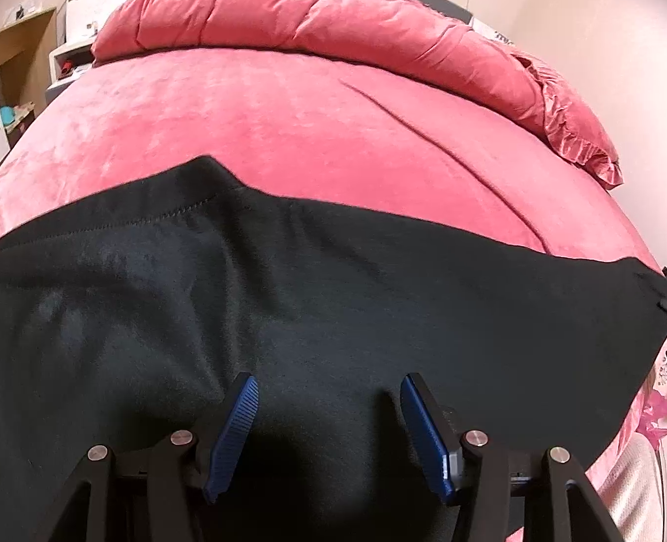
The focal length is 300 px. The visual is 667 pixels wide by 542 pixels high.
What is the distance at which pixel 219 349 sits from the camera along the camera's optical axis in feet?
0.396

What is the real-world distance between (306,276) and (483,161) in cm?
34.7

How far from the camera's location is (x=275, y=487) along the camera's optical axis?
93mm

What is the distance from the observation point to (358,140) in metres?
0.287

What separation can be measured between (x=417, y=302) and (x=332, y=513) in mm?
113

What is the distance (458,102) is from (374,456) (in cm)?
71.6

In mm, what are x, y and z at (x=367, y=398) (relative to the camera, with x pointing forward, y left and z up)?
(123, -15, -55)

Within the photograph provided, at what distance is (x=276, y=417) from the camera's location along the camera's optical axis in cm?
10.9

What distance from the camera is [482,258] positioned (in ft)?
0.621

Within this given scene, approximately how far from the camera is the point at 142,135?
224 millimetres

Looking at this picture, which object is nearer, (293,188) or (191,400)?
(191,400)

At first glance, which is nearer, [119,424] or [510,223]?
[119,424]

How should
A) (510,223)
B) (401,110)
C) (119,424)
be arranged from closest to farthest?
(119,424)
(510,223)
(401,110)

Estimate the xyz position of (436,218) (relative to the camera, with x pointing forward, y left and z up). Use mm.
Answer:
(238, -84, 44)

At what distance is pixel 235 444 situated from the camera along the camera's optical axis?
0.259 feet

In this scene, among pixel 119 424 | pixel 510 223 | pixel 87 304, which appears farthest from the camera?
pixel 510 223

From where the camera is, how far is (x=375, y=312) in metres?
0.150

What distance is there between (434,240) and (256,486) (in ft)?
0.548

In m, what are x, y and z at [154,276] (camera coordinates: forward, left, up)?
(0.130, 0.088, -0.001)

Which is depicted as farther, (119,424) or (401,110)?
(401,110)

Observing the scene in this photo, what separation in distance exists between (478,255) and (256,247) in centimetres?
14.3

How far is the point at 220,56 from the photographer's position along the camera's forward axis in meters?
0.406

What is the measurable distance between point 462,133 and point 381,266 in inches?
14.72
